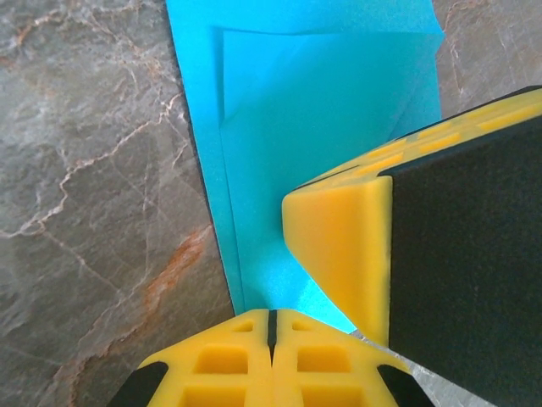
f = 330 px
Please give distance of the spot at (400, 310) from the spot at (88, 169). (Unit: m) Number only.
0.07
the depth at the spot at (400, 310)? (Unit: m) Number only.
0.06
How far does the spot at (258, 44) lie from the point of view of this shot? (Unit: m) Number only.
0.09
Quick one: depth of the spot at (295, 119)? (Unit: m) Number only.
0.09
Pick the nearer of the spot at (480, 39) and the spot at (88, 169).
spot at (88, 169)
Where along the depth axis is the spot at (174, 103), counting from the camera? (Unit: m) Number only.
0.08
dist the spot at (480, 39) to the spot at (46, 122)? (Unit: m) Number only.
0.15
